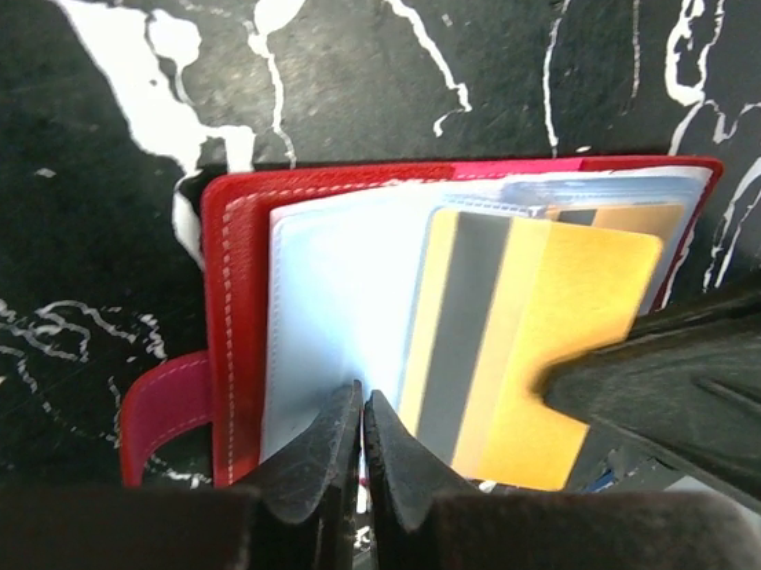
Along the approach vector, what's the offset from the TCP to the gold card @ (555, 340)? 0.8 cm
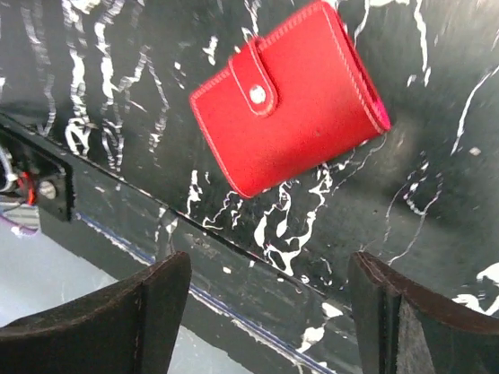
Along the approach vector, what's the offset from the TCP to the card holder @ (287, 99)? 8.9 cm
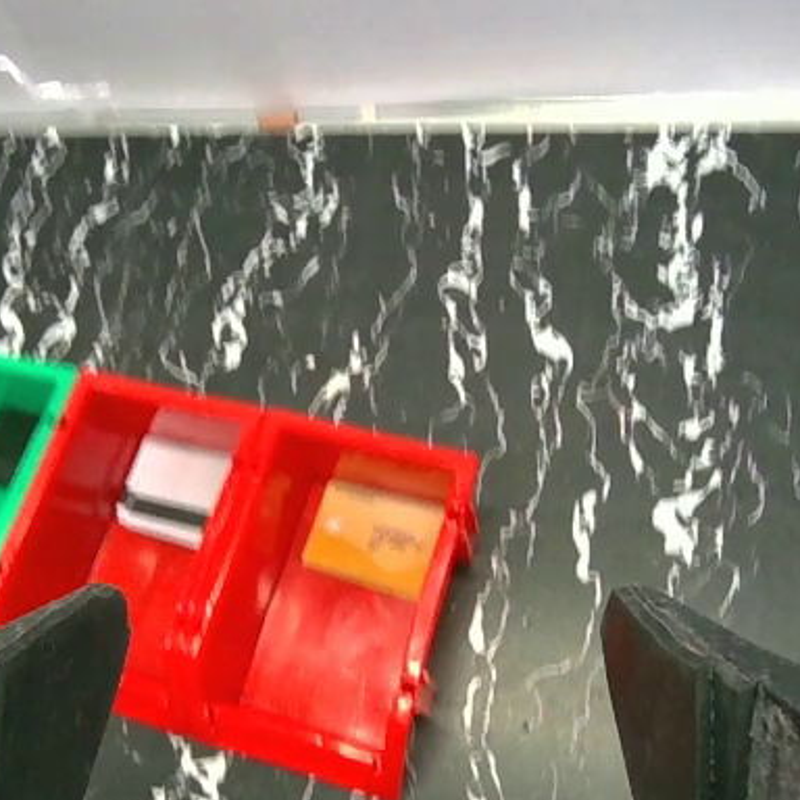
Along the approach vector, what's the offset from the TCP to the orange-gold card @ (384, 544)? 21.1 cm
